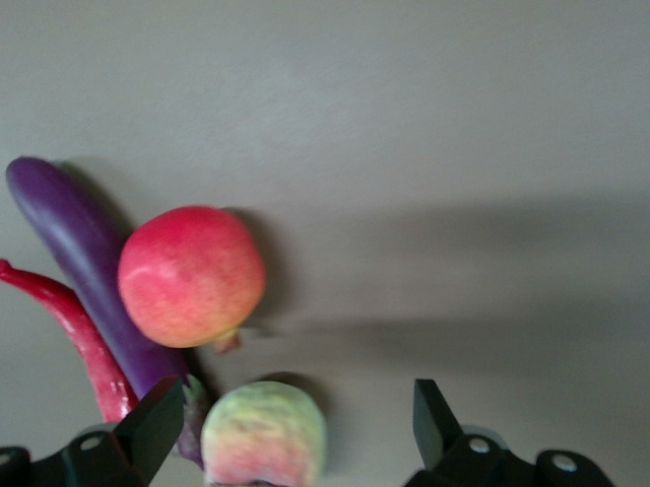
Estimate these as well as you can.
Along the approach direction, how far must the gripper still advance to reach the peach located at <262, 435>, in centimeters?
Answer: 4.8 cm
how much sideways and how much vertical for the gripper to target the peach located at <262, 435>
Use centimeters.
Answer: 2.5 cm to the left and 5.2 cm down
